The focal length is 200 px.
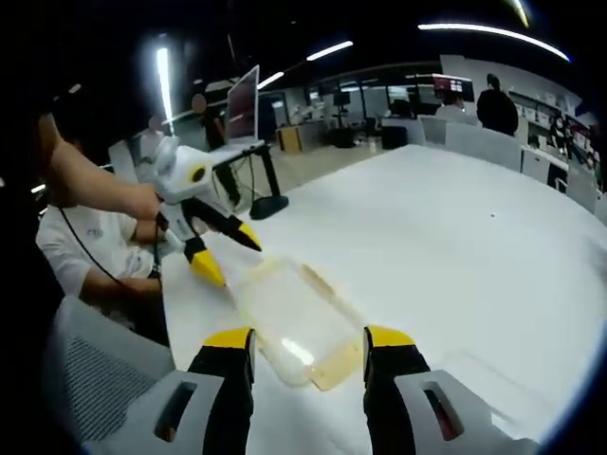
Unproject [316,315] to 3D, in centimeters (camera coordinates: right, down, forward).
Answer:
(1.2, 9.7, 22.6)

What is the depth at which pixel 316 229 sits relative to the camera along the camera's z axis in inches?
14.95

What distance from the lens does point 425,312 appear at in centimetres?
19.4

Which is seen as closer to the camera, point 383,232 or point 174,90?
point 383,232

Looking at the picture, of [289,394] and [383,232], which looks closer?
[289,394]

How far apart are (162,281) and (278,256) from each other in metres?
0.252

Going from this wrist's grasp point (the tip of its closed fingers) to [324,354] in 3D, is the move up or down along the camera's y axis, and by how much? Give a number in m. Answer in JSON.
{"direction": "down", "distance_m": 0.070}

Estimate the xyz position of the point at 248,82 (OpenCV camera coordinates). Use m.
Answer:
(-0.176, -0.463, 0.469)

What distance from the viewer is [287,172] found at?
10.947ft

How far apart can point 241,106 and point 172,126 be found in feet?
14.840

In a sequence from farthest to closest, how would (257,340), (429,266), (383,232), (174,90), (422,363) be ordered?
(174,90) > (383,232) > (429,266) > (257,340) > (422,363)

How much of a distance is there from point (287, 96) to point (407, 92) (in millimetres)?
2794

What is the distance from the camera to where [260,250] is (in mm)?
302

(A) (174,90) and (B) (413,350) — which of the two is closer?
(B) (413,350)

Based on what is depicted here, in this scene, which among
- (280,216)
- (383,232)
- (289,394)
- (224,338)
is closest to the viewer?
(224,338)

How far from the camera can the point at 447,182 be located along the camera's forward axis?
46.7cm

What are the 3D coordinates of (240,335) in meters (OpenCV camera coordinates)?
(-0.034, 0.052, 0.090)

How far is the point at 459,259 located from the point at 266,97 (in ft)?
16.978

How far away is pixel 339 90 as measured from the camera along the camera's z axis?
3.756 meters

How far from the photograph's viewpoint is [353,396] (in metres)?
0.138

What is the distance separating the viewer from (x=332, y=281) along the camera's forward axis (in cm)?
26.8

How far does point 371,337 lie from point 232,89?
2.806ft

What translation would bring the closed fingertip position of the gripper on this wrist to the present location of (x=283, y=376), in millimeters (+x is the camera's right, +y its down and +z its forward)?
(-35, 90, 39)

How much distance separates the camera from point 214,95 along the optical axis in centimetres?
345.4

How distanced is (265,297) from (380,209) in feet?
0.944

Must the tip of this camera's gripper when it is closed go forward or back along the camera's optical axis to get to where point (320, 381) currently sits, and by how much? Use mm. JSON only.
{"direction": "forward", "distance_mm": 30}

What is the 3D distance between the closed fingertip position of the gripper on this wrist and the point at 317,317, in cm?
10.5
